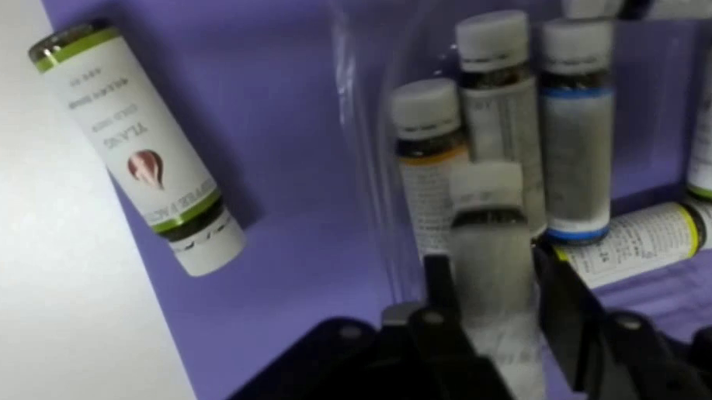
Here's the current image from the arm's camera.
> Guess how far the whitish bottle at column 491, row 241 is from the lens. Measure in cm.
15.7 cm
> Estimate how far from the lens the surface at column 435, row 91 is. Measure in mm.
170 mm
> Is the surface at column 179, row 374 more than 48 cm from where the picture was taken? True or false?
false
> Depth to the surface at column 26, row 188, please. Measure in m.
0.188 m
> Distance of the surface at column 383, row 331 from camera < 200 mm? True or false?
true
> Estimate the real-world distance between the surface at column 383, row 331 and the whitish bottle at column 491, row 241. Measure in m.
0.046 m
